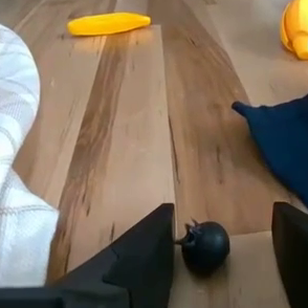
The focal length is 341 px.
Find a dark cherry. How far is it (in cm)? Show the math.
Location: (205, 246)
Endpoints: (185, 227), (221, 264)
Span in the image = √((221 − 185)² + (264 − 227)²) = 52 px
Real span ≈ 1.6 cm
Distance from the camera = focal length × real span / span in the image = 341 × 1.6 / 52 = 10.5 cm
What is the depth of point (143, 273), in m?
0.065
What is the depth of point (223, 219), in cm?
11.8
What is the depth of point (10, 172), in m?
0.125
